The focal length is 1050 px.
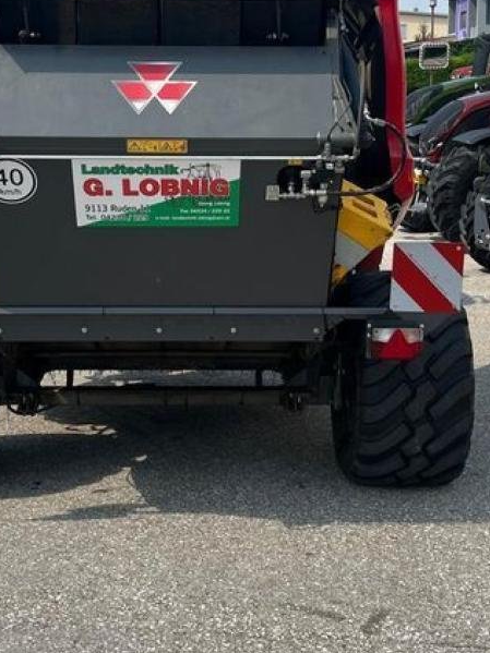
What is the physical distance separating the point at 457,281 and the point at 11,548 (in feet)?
6.93

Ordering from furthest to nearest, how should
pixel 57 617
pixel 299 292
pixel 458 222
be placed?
pixel 458 222
pixel 299 292
pixel 57 617

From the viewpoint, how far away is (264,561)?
399 cm

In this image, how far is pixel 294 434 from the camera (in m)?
5.55

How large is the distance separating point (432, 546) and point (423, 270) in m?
1.12

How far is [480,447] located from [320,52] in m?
2.25

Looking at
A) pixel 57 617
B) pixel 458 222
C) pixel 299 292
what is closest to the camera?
pixel 57 617

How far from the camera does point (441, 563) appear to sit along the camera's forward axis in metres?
3.99

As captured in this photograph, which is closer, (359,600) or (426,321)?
(359,600)

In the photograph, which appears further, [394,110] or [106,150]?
[394,110]

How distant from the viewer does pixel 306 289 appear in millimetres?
4221

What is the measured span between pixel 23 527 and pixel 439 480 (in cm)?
181

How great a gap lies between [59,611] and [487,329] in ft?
17.7

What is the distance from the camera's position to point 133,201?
398 cm

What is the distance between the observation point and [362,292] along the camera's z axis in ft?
14.8

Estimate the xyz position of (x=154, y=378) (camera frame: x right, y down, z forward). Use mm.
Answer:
(-569, 326, 6558)

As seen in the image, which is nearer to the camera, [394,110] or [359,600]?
[359,600]

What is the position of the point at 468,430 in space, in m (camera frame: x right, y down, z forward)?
(0.97, 0.45, 4.64)

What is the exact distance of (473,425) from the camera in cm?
510

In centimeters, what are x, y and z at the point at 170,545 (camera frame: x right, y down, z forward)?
(-29, 85, 412)

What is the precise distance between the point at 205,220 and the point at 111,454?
1.67 metres

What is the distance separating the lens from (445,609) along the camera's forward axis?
3621mm

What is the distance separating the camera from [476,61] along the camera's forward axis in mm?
14760
